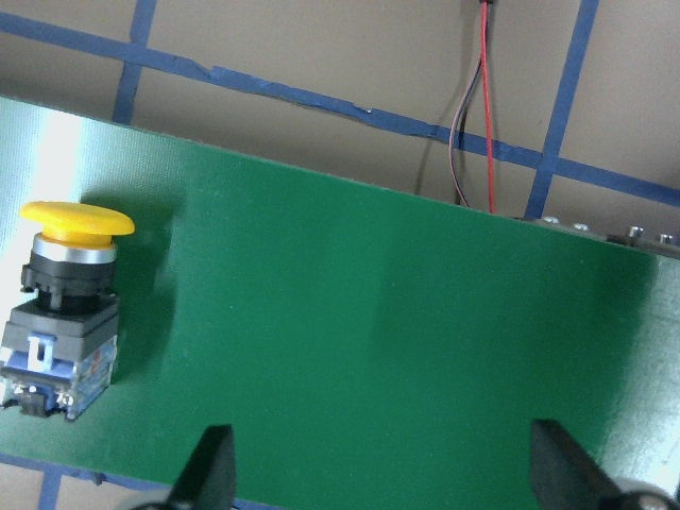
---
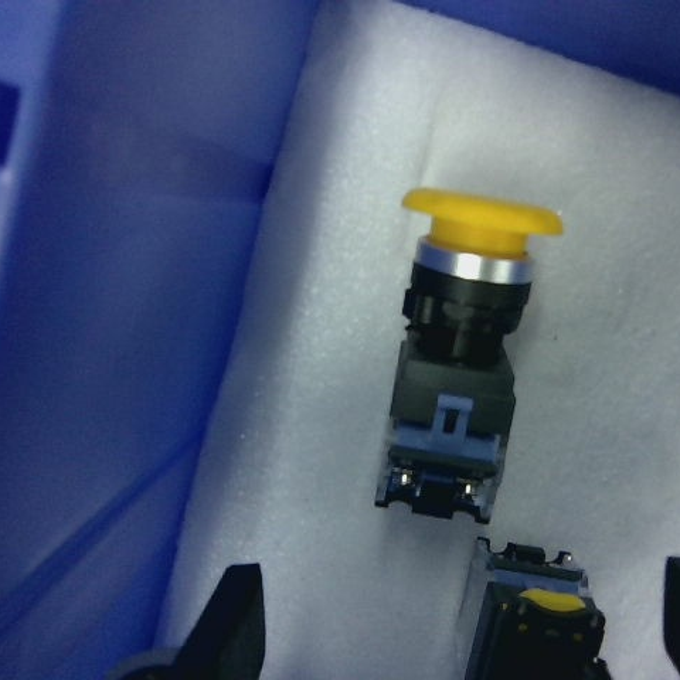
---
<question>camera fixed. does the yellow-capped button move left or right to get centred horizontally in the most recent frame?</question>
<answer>Left</answer>
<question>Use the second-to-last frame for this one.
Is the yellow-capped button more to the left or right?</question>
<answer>Left</answer>
